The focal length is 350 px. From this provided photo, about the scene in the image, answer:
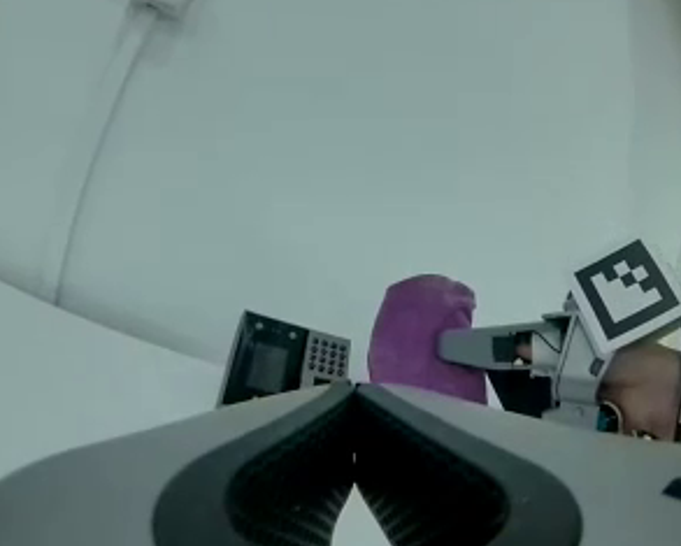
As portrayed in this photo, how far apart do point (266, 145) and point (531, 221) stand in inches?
24.19

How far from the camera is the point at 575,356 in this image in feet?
0.657

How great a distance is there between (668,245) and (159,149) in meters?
1.733

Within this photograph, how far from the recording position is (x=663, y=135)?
0.915 m

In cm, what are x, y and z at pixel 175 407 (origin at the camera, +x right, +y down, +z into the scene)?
(-21.2, 17.8, 42.6)

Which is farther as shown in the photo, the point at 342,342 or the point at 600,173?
the point at 600,173

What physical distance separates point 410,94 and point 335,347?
1.471 feet

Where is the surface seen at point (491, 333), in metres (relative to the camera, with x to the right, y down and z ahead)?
(0.115, 0.048, 0.257)

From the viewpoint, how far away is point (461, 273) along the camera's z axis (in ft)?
2.342

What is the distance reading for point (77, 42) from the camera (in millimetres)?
379

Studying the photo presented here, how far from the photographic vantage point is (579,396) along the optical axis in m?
0.199

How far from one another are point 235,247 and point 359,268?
0.718ft

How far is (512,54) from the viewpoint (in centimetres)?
60.8

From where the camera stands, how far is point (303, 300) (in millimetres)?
613

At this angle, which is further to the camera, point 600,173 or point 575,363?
point 600,173

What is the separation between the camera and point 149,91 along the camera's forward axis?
1.449ft

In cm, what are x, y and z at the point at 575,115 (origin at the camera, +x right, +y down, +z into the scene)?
(58.8, -38.0, 71.6)

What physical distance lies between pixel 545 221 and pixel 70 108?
0.974 m

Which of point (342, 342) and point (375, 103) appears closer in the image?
point (342, 342)

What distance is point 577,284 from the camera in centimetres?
20.8

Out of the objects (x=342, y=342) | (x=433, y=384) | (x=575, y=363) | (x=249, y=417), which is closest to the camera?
(x=249, y=417)

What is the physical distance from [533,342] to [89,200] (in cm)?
58.5

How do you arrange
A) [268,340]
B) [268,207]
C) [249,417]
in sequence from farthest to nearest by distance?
[268,207] > [268,340] > [249,417]
